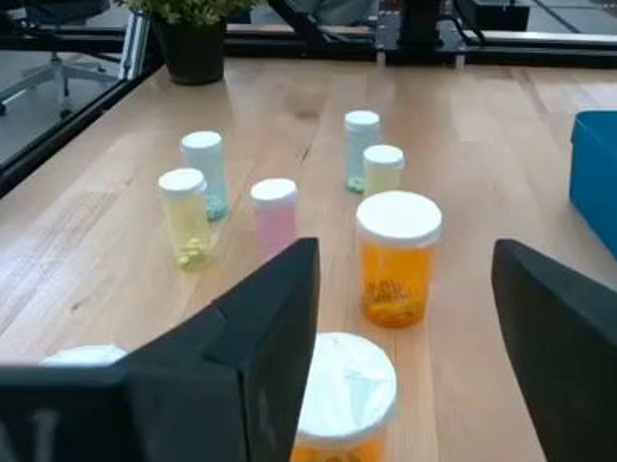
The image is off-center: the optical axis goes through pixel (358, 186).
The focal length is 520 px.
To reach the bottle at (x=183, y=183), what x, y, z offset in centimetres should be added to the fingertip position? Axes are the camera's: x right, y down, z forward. (-11.4, -2.0, 20.0)
